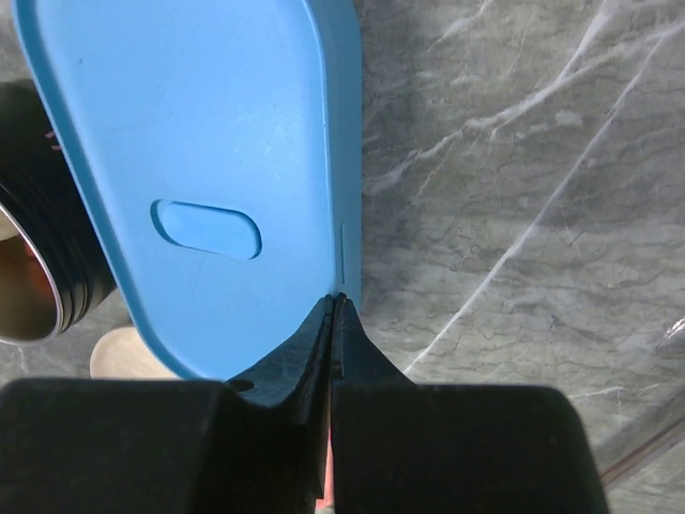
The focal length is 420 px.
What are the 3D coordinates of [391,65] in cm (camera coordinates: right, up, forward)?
(1.5, 6.8, 15.1)

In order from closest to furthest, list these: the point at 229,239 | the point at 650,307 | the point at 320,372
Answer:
the point at 320,372, the point at 229,239, the point at 650,307

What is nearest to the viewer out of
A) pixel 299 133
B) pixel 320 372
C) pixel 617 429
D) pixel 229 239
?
pixel 320 372

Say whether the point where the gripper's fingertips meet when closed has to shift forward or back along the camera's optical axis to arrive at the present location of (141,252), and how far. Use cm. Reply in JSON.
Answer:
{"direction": "forward", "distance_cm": 2.0}

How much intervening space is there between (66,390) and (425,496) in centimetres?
2.9

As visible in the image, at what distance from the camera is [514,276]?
0.601ft

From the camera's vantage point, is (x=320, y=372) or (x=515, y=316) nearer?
(x=320, y=372)

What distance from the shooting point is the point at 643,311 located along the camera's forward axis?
174 millimetres

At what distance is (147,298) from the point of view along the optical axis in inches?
7.19

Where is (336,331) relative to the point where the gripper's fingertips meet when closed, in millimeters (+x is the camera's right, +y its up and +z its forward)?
(2, -2, -39)

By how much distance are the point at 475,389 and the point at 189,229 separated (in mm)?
140

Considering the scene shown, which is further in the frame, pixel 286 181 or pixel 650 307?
pixel 650 307

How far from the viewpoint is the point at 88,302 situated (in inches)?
7.83

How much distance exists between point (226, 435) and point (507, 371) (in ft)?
0.67

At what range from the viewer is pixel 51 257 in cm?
17.0

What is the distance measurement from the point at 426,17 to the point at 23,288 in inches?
10.17

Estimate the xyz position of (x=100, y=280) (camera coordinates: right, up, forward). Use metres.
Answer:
(-0.120, -0.012, 0.200)

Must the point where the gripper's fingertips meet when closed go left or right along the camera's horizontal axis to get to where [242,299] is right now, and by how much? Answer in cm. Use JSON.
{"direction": "left", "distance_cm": 3.7}

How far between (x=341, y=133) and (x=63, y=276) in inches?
5.34

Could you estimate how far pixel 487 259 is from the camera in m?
0.18

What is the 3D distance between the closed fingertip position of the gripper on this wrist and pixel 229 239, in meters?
0.04

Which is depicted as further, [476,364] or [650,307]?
[476,364]

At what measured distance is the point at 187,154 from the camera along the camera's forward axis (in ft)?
0.45

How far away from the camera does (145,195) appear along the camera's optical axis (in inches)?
6.00

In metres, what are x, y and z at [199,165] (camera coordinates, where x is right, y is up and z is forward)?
(-0.049, 0.029, 0.138)

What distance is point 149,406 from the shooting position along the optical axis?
33 millimetres

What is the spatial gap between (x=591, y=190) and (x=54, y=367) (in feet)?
1.41
